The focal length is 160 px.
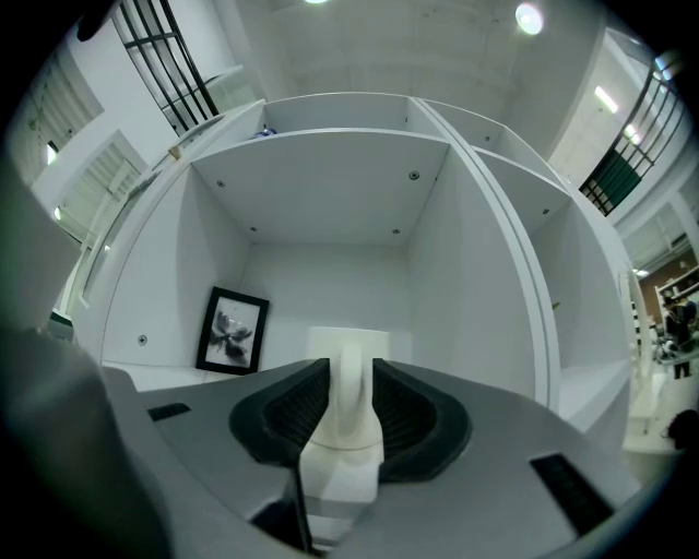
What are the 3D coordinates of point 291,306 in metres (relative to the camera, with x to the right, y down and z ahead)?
(-0.121, 0.058, 0.323)

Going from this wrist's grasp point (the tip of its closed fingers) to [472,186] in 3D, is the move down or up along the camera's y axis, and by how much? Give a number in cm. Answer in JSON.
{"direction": "up", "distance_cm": 14.6}

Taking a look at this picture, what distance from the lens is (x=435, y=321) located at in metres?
0.211

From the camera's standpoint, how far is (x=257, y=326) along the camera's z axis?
0.965 ft

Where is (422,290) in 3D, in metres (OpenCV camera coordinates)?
(0.121, 0.022, 0.265)

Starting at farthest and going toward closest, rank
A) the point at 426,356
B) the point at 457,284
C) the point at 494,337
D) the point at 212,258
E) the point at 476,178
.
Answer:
the point at 212,258, the point at 426,356, the point at 457,284, the point at 476,178, the point at 494,337

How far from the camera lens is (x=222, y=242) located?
281 mm

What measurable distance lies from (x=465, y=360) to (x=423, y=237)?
20.3cm

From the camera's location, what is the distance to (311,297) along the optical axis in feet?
1.080

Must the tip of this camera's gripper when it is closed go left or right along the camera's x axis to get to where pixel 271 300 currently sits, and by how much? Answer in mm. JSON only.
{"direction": "left", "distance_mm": 160}

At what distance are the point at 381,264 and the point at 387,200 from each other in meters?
0.140

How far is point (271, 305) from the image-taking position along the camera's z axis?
32.4 centimetres

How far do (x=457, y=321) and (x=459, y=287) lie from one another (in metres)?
0.037

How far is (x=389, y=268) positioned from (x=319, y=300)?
6.38 inches

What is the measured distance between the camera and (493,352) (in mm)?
101

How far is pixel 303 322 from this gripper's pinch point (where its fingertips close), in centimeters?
22.3

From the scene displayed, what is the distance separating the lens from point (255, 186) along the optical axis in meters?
0.232

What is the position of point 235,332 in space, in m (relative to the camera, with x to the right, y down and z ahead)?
(-0.217, 0.103, 0.267)

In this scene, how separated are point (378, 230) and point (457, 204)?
178 mm

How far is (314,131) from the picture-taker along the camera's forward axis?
0.536 feet

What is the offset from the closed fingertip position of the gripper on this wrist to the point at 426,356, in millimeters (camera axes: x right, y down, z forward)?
(122, 66, 117)

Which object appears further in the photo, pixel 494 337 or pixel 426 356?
pixel 426 356

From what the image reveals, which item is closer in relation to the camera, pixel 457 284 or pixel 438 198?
pixel 457 284

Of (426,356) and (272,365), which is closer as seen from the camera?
(426,356)

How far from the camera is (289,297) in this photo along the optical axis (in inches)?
13.02

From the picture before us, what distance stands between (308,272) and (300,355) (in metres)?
0.171

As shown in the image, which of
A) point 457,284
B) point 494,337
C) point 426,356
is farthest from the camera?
point 426,356
